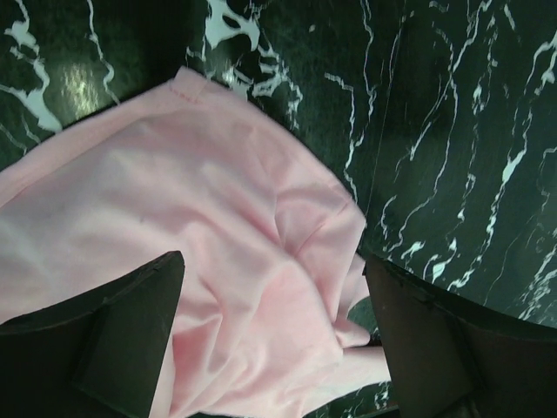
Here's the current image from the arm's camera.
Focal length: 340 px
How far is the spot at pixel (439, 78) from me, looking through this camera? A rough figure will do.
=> Around 21 centimeters
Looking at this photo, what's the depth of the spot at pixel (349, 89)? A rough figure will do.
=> Around 20 centimeters
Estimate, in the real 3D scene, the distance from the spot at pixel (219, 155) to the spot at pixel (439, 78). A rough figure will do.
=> Around 15 centimeters
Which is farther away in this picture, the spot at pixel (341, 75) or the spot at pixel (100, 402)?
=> The spot at pixel (341, 75)
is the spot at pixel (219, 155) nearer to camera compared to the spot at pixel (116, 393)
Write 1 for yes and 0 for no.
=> 0
